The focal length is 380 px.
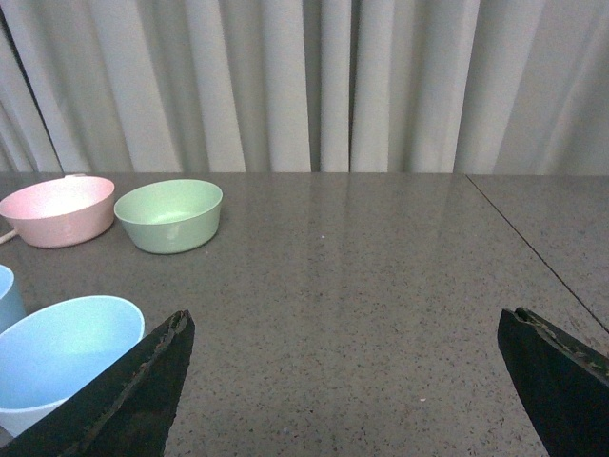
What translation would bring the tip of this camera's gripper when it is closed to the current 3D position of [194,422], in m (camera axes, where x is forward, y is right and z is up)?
(0.144, -0.080, -0.100)

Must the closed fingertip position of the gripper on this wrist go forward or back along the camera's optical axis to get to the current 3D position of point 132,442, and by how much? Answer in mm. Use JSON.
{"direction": "back", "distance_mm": 29}

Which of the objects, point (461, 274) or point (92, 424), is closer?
point (92, 424)

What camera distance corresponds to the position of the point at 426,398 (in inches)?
10.09

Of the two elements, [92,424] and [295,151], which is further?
[295,151]

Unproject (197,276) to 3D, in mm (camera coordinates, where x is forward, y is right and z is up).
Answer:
(381, -108, -44)

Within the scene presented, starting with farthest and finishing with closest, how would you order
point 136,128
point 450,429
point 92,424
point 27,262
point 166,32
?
1. point 136,128
2. point 166,32
3. point 27,262
4. point 450,429
5. point 92,424

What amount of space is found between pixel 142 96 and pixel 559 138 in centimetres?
67.9

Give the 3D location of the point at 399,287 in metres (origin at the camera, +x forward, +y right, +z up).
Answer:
(0.362, 0.090, -0.052)

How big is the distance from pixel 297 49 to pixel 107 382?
1.805ft

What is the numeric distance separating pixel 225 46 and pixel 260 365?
0.456 metres

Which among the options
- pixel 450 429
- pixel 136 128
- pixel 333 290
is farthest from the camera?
pixel 136 128

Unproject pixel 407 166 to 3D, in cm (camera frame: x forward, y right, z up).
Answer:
(65.2, 17.7, 11.5)

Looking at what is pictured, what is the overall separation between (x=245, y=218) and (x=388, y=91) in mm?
293

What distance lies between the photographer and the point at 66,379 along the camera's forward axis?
0.228 meters

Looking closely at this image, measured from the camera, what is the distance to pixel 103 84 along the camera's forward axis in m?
0.595

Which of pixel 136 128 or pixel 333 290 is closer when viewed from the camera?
pixel 333 290

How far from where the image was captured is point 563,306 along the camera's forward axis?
33.7 cm

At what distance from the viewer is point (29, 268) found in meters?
0.396

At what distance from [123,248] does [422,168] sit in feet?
1.541

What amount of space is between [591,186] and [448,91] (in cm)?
26.7

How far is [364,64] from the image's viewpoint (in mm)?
544

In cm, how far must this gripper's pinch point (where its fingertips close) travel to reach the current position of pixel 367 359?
20.3

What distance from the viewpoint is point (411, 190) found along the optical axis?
0.564 meters

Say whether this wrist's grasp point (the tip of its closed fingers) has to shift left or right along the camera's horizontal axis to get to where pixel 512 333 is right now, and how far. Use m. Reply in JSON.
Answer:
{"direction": "right", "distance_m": 0.044}

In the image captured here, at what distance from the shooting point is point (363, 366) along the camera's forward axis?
28.1 cm

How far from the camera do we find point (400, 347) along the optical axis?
29.6 cm
